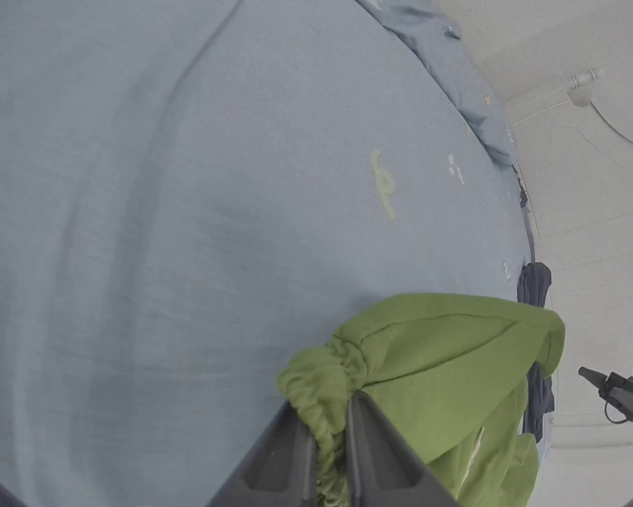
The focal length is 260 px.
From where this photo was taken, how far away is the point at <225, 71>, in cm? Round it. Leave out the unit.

11

